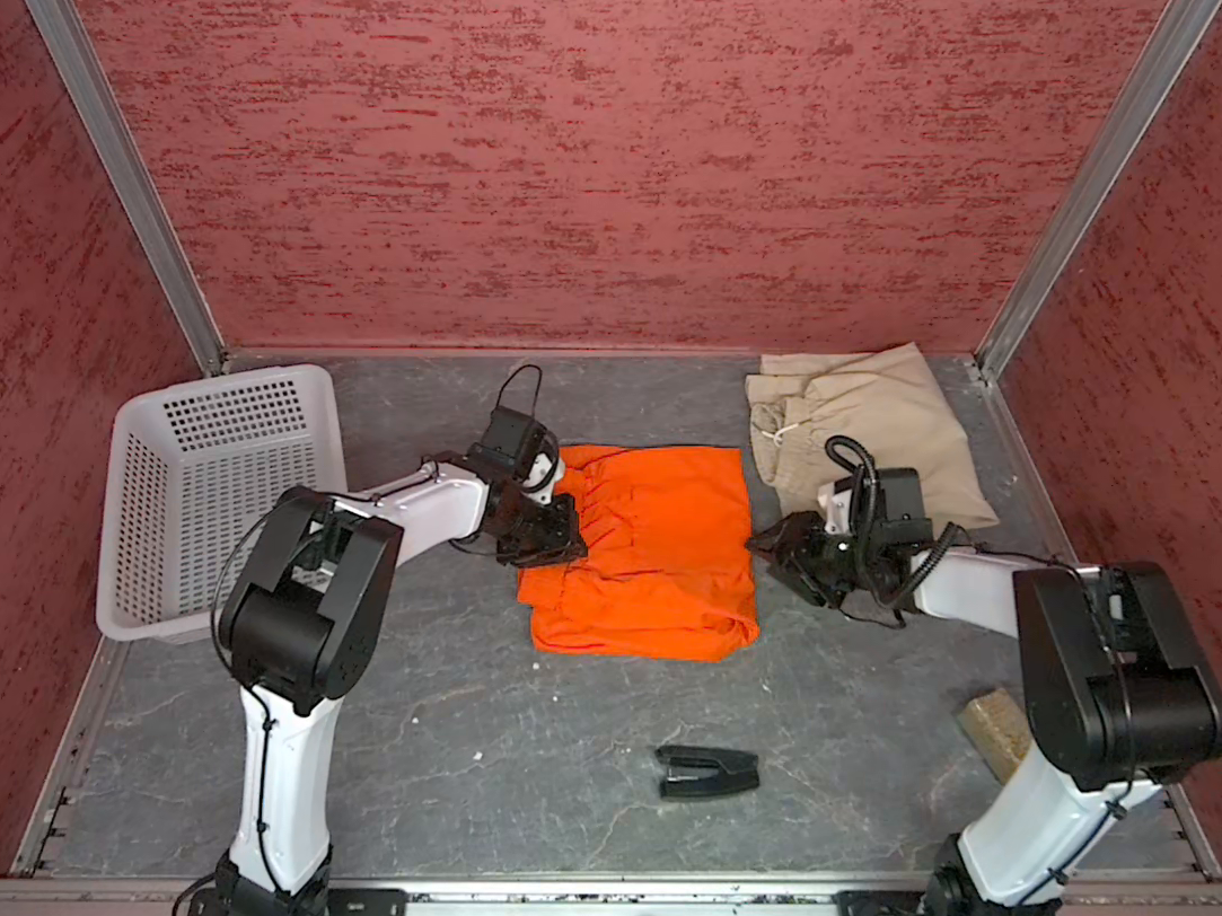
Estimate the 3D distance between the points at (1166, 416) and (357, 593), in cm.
90.1
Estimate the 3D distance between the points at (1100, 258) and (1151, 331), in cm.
13.8
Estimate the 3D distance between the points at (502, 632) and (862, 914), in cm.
45.5
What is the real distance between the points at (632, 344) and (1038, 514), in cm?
61.3
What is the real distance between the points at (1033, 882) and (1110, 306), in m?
0.720
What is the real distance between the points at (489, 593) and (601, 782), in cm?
25.2
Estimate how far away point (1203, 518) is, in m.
0.866
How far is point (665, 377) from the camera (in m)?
1.216
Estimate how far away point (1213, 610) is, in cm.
85.5
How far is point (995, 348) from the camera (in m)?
1.233
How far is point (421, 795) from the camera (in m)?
0.834
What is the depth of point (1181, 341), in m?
0.903
